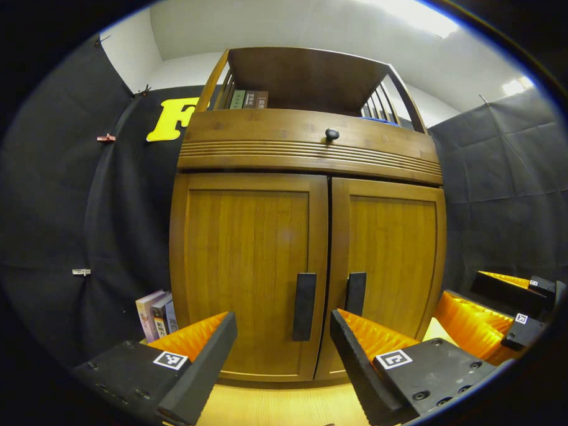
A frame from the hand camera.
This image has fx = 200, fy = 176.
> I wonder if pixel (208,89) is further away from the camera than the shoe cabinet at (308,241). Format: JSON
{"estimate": true}
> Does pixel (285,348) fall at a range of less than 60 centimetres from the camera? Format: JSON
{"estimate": true}
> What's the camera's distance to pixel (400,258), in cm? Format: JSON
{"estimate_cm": 33.0}
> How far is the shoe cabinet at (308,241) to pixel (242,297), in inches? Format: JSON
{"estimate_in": 6.4}
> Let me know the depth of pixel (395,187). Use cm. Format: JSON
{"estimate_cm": 33.8}
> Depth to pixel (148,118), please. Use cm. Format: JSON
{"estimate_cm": 76.6}
